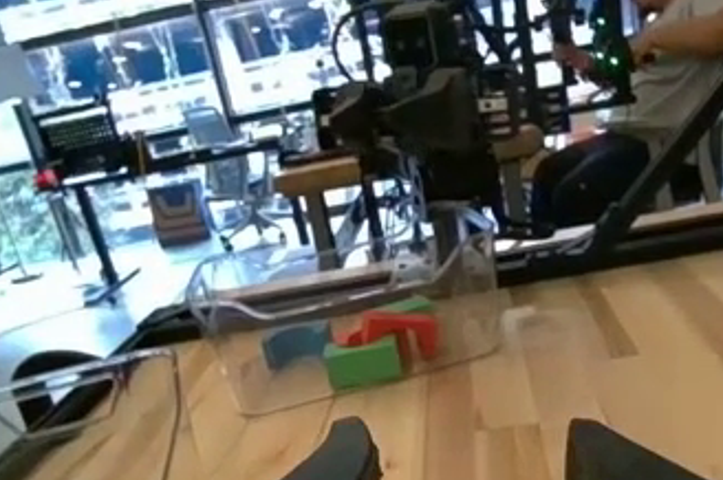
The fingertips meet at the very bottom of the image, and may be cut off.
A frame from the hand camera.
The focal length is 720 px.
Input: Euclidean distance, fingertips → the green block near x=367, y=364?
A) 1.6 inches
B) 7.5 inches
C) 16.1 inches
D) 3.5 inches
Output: C)
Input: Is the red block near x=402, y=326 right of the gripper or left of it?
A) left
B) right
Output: A)
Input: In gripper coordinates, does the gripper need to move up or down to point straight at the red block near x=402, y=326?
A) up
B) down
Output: B)
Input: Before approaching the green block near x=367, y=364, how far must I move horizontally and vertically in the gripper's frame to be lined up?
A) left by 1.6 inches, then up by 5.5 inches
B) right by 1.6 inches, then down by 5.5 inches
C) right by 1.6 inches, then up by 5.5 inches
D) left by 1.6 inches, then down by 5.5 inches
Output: D)
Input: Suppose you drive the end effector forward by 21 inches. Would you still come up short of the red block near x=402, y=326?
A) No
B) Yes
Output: A)
